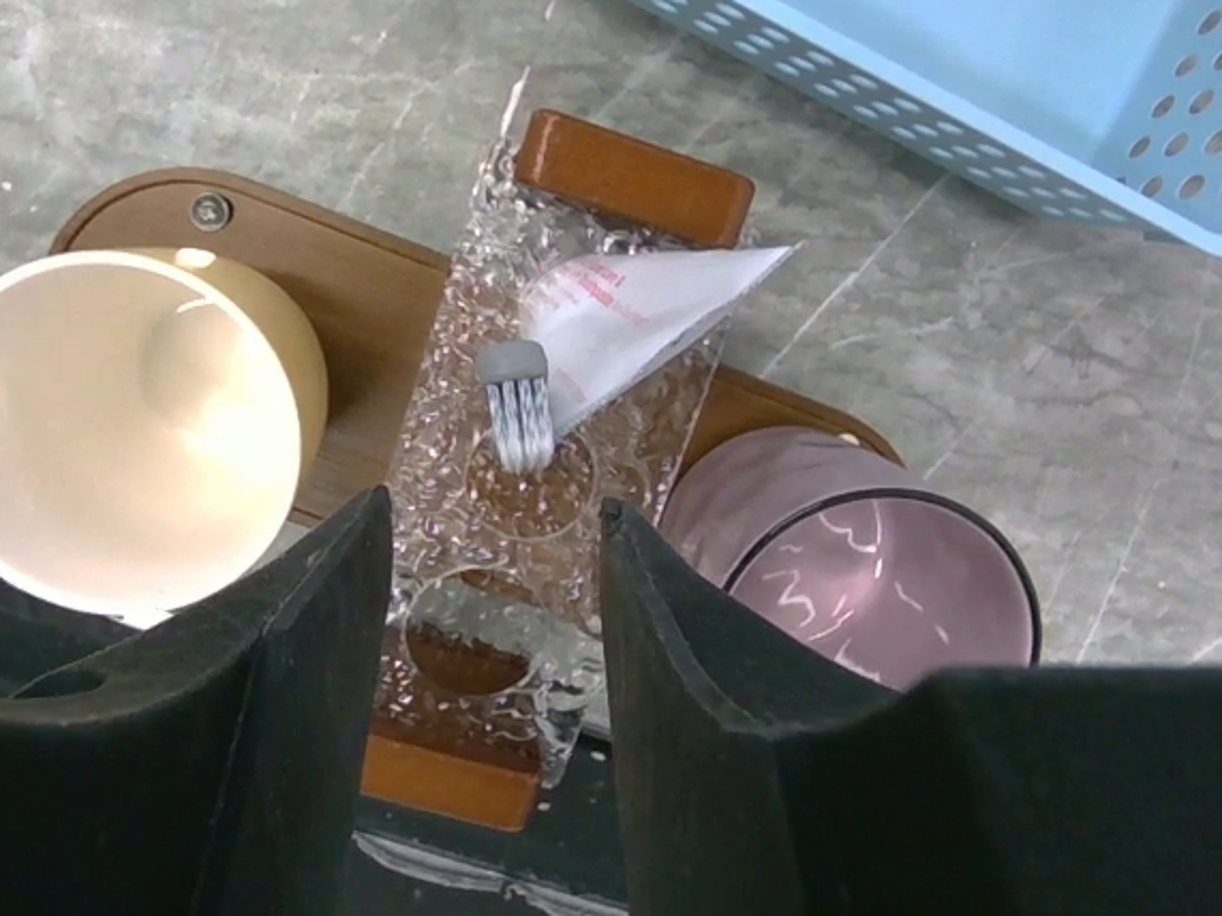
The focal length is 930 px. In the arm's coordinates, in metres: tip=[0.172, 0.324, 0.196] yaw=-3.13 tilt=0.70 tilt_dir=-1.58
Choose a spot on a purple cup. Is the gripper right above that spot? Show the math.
Purple cup: at (953, 604)
Spot straight below the gripper: (498, 402)
Offset right in the picture ≈ 0.133 m
Offset up in the picture ≈ -0.063 m
Picture right, in the arm's axes = (cos(yaw), sin(yaw)) = (cos(-3.13), sin(-3.13)) = (-1.000, -0.012)
Picture up, in the arm's axes = (-sin(yaw), cos(yaw)) = (0.012, -1.000)
Move = offset right * picture right + offset up * picture up = 0.133 * (-1.000, -0.012) + (-0.063) * (0.012, -1.000) = (-0.134, 0.061) m
New position = tip + move = (0.172, 0.324) + (-0.134, 0.061) = (0.038, 0.385) m
Length of the move = sqrt((-0.134)^2 + 0.061^2) = 0.147 m
Lined up (within 0.02 m)? 0.147 >= 0.02, so no
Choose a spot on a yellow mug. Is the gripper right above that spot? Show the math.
Yellow mug: at (110, 429)
Spot straight below the gripper: (498, 402)
Offset right in the picture ≈ -0.109 m
Offset up in the picture ≈ -0.009 m
Picture right, in the arm's axes = (cos(yaw), sin(yaw)) = (cos(-3.13), sin(-3.13)) = (-1.000, -0.012)
Picture up, in the arm's axes = (-sin(yaw), cos(yaw)) = (0.012, -1.000)
Move = offset right * picture right + offset up * picture up = -0.109 * (-1.000, -0.012) + (-0.009) * (0.012, -1.000) = (0.109, 0.010) m
New position = tip + move = (0.172, 0.324) + (0.109, 0.010) = (0.281, 0.334) m
Length of the move = sqrt(0.109^2 + 0.010^2) = 0.109 m
Lined up (within 0.02 m)? 0.109 >= 0.02, so no
